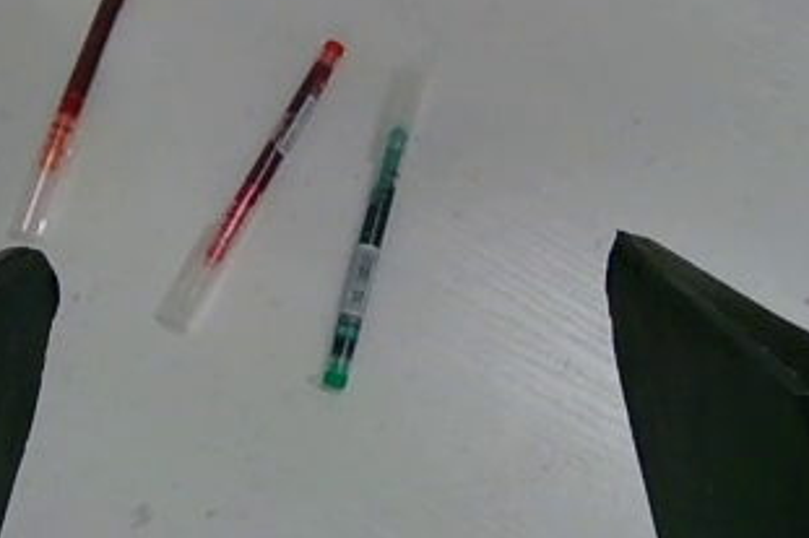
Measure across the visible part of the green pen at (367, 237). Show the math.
Actual size ≈ 14.4 cm
Edges: (327, 389), (413, 70)
Size in the image = √((413 - 327)² + (389 - 70)²) = 330 px
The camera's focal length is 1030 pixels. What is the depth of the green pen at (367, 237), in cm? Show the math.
Depth = focal length · actual size / size in the image = 1030 · 14.4 / 330 = 44.9 cm
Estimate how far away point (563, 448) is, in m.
0.396
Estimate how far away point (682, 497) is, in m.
0.117
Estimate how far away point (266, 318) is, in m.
0.419
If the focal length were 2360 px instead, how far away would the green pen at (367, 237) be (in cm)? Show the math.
Depth = focal length · actual size / size in the image = 2360 · 14.4 / 330 = 103.0 cm
